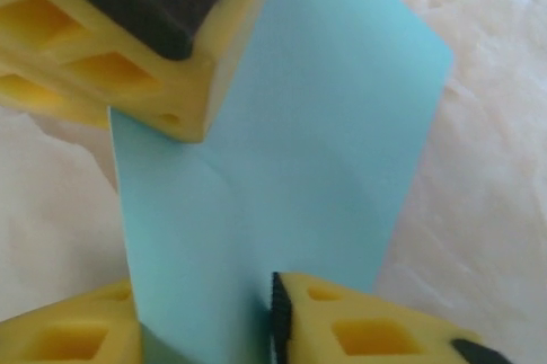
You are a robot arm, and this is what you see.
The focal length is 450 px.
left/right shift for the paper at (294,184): 2.0 cm right
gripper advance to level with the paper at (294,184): 3.0 cm
